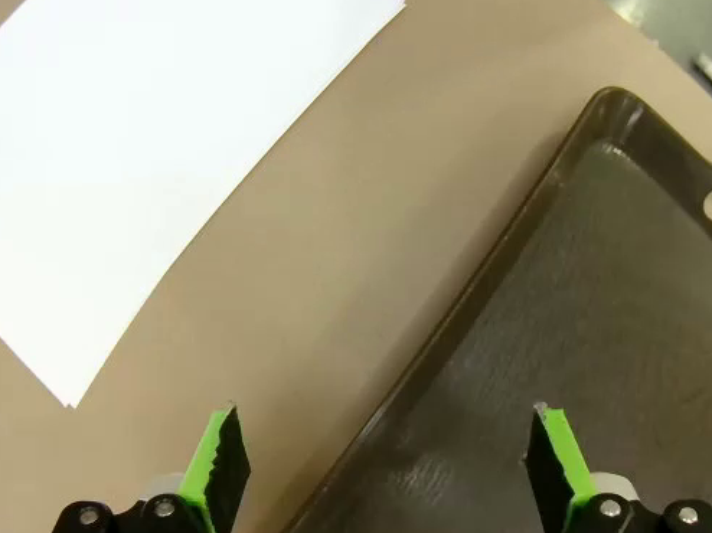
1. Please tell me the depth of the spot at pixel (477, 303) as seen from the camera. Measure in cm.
Its depth is about 24.4 cm.
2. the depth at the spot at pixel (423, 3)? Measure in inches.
11.4 in from the camera.
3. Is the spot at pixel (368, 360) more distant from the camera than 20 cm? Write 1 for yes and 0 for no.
1
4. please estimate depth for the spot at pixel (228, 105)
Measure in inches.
The camera is 10.5 in from the spot at pixel (228, 105).
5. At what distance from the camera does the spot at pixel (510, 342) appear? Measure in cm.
The camera is 25.3 cm from the spot at pixel (510, 342).
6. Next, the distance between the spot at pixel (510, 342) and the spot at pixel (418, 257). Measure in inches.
It comes to 2.5 in.
